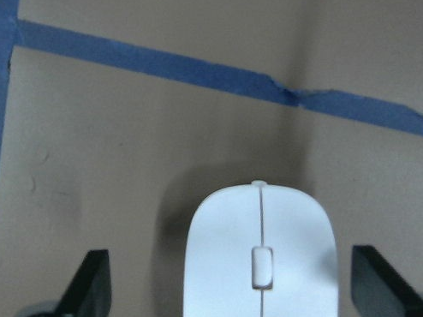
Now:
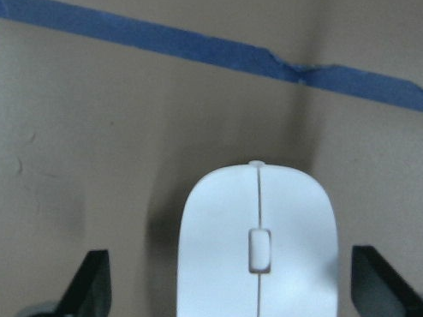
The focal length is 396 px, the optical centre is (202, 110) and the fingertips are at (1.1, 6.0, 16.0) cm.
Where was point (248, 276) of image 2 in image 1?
[252, 292]
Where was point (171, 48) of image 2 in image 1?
[177, 74]
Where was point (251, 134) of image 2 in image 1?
[253, 155]
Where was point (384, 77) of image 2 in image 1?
[380, 102]
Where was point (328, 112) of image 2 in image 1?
[327, 134]
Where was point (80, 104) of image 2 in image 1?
[91, 127]
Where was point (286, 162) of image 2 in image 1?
[286, 181]
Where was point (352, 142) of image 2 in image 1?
[350, 163]
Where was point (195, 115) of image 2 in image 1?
[199, 136]
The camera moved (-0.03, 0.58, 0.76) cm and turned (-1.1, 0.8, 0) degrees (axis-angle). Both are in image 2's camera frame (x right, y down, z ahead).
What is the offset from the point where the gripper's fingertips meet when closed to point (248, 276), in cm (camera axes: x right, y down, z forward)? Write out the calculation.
Same point in image 1: (252, 292)
Lens distortion: small
Without the rotation = (252, 292) rotated by (1.1, -0.8, 0) degrees = (246, 283)
Disparity in y = 283 − 276 = 7 px, too small to triangulate
Depth ≈ 13.2 cm
Right of the camera = (x − centre x) × depth ÷ focal length = (248 − 202) × 13.2 ÷ 396 = 1.5 cm
Down from the camera = (y − centre y) × depth ÷ focal length = (276 − 110) × 13.2 ÷ 396 = 5.5 cm
From the fingertips = (right, down, depth) − fingertips = (1.5, 5.5, 13.2) − (1.1, 6.0, 16.0) = (0.4, -0.5, -2.8) cm
If I closed now, would that point be between the fingertips? maybe
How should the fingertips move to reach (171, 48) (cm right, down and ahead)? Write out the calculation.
Same point in image 1: (177, 74)
Lens distortion: small
Without the rotation = (177, 74) rotated by (1.1, -0.8, 0) degrees = (171, 66)
Disparity in y = 66 − 48 = 18 px
Pixels from centre = 66 − 110 = -44 px
Depth = (focal length × move down − pixels from centre × move ahead) ÷ disparity = (396 × 0.58 − (-44) × 0.76) ÷ 18 = (229.68 − (-33.44)) ÷ 18 = 263.12 ÷ 18 = 14.6 cm
Right of the camera = (x − centre x) × depth ÷ focal length = (171 − 202) × 14.6 ÷ 396 = -1.1 cm
Down from the camera = (y − centre y) × depth ÷ focal length = (48 − 110) × 14.6 ÷ 396 = -2.3 cm
From the fingertips = (right, down, depth) − fingertips = (-1.1, -2.3, 14.6) − (1.1, 6.0, 16.0) = (-2.2, -8.3, -1.4) cm
If I closed now, would that point be between the fingertips? no
